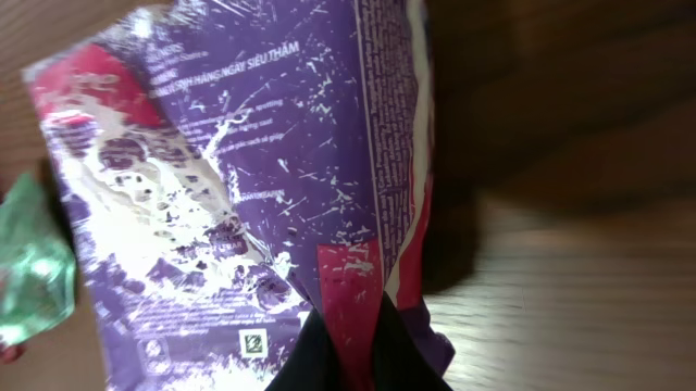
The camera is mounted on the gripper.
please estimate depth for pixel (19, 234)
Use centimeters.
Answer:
The camera is 23.4 centimeters from pixel (19, 234).
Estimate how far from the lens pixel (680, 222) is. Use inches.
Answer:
3.9 inches from the camera.
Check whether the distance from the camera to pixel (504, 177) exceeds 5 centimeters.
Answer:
Yes
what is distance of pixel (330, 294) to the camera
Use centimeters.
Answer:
The depth is 6.9 centimeters.
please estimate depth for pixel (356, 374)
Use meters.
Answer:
It's 0.072 meters away.
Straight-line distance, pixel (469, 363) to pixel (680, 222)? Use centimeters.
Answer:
About 8.3 centimeters.
